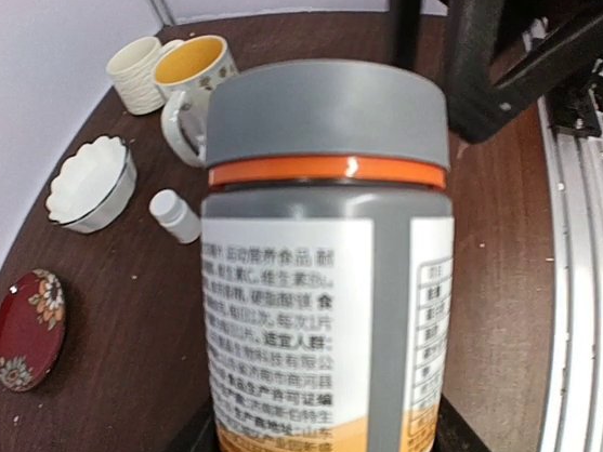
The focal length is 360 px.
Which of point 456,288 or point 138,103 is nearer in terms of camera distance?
point 456,288

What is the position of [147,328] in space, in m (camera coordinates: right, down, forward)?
(-0.155, 0.102, 0.335)

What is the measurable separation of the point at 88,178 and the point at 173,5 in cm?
49.5

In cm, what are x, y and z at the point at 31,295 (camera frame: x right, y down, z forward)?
(-35.3, 9.0, 38.2)

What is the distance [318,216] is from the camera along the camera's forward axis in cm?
5.1

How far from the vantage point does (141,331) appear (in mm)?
335

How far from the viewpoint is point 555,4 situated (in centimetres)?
7.7

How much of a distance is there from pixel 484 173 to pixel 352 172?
341 mm

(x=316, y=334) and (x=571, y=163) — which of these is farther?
(x=571, y=163)

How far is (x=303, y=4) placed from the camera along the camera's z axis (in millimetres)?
623

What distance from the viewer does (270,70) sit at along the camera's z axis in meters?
0.054

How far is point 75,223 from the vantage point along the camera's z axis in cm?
37.7

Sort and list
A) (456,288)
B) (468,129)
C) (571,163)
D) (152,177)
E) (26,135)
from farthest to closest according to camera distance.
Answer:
(26,135) → (152,177) → (571,163) → (456,288) → (468,129)

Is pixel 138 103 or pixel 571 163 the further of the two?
pixel 138 103

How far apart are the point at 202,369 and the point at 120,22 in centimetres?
68.4

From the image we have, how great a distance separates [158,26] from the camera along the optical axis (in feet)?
2.324

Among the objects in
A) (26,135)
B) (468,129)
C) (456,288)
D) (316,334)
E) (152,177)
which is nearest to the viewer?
(316,334)

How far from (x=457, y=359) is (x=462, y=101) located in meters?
0.241

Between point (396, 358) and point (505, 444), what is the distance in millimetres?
263

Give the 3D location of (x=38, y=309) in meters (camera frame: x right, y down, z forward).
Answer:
(-0.331, 0.104, 0.369)

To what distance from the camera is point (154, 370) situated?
0.312m

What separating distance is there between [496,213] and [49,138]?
0.675 metres

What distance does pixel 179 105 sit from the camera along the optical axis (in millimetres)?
330
